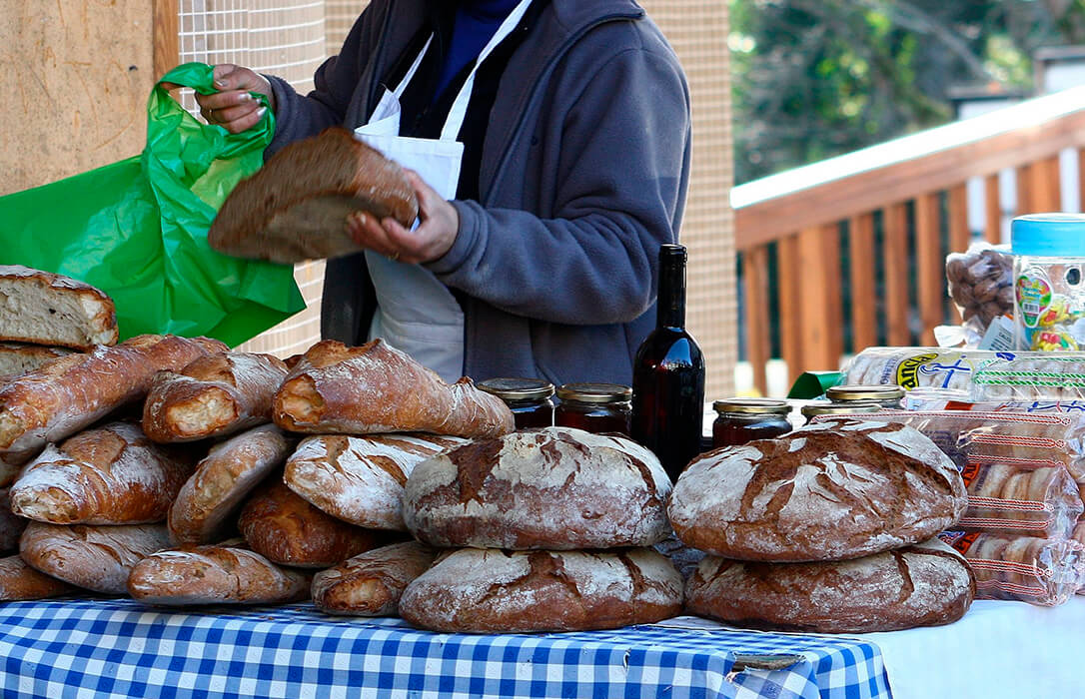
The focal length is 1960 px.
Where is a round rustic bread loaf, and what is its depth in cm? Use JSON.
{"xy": [818, 493], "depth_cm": 215.3}
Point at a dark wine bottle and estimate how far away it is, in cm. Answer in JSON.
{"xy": [668, 375], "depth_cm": 251.9}
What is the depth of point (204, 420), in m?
2.322
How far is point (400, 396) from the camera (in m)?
2.354
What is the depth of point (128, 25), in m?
3.568
